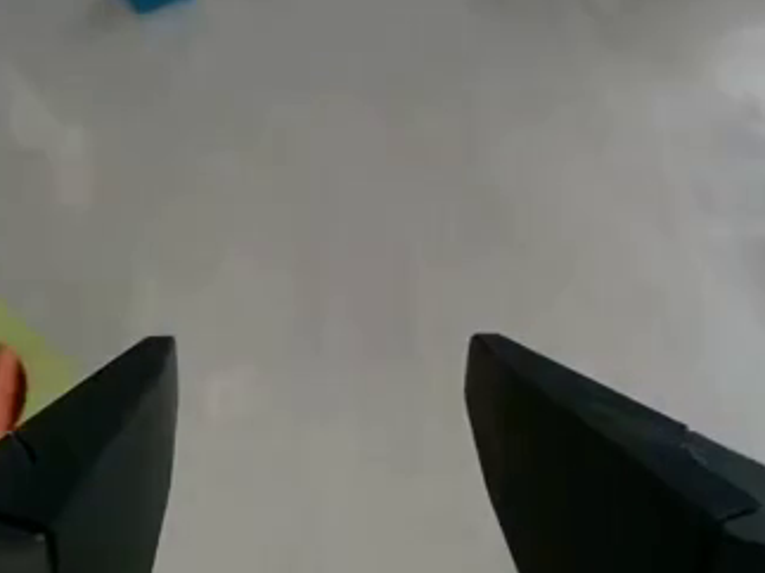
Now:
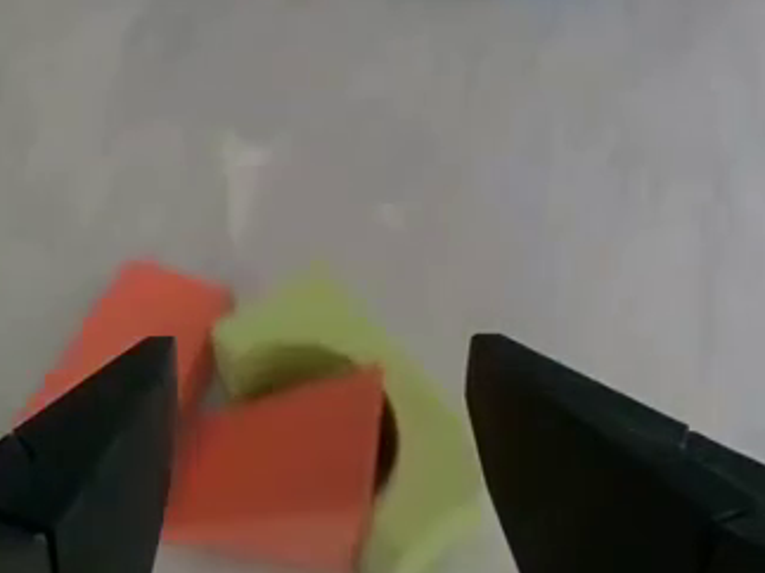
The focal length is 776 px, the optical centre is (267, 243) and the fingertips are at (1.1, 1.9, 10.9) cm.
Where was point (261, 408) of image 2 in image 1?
out of view
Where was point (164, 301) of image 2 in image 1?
out of view
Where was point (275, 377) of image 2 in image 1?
out of view
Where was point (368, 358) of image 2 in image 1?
[15, 341]
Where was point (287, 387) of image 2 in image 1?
out of view
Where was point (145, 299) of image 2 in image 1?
out of view
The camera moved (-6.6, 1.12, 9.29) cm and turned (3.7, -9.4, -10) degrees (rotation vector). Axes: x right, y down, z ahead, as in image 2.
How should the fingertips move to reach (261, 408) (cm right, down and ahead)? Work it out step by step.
Match in image 1: out of view, so can't triangulate
Estimated depth ≈ 16.0 cm
Right of the camera = (x - centre x) · depth / focal length = (261 - 267) · 16.0 / 776 = -0.1 cm
Down from the camera = (y - centre y) · depth / focal length = (408 - 243) · 16.0 / 776 = 3.4 cm
Offset = (right, down, depth) - fingertips = (-0.1, 3.4, 16.0) - (1.1, 1.9, 10.9) = (-1.2, 1.5, 5.1) cm
Between the fingers? no
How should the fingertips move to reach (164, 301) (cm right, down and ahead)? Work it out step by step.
Match in image 1: out of view, so can't triangulate
Estimated depth ≈ 18.3 cm
Right of the camera = (x - centre x) · depth / focal length = (164 - 267) · 18.3 / 776 = -2.4 cm
Down from the camera = (y - centre y) · depth / focal length = (301 - 243) · 18.3 / 776 = 1.4 cm
Offset = (right, down, depth) - fingertips = (-2.4, 1.4, 18.3) - (1.1, 1.9, 10.9) = (-3.5, -0.5, 7.4) cm
Between the fingers? no
